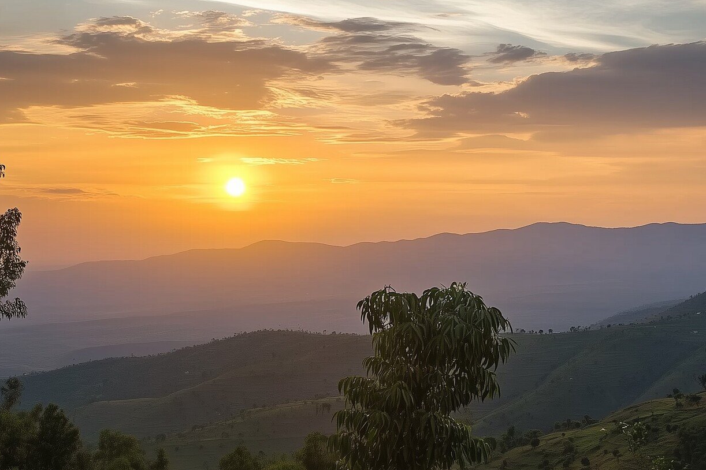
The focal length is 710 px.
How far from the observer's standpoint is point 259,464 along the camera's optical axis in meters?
31.4

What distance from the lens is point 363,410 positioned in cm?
1016

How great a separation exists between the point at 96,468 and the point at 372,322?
32.1m

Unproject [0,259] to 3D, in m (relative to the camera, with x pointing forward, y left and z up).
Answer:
(17.85, 8.58, -0.63)

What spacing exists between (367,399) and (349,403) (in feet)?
1.95

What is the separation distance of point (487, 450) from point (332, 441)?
7.30 ft

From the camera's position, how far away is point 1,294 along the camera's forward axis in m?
17.7

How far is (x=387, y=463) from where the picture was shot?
32.5 feet

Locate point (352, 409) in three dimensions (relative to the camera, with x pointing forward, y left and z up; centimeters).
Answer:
(1045, 0, -260)

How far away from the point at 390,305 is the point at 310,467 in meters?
23.7

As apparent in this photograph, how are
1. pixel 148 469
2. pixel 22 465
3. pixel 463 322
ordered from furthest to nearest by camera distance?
pixel 148 469, pixel 22 465, pixel 463 322

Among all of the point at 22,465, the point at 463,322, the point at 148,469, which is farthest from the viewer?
the point at 148,469

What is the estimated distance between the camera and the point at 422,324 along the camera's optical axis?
9.63 m

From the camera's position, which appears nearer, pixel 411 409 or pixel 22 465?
pixel 411 409

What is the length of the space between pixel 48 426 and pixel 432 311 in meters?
28.0

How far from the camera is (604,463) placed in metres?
73.8

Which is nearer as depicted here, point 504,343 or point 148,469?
point 504,343

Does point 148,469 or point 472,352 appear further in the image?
point 148,469

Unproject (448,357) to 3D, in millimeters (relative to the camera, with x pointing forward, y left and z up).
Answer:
(9664, -1337, -1709)

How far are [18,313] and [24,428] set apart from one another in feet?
53.7

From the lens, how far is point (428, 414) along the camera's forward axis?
9374 millimetres

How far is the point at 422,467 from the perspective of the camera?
986 centimetres

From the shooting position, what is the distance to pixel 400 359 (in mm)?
9954
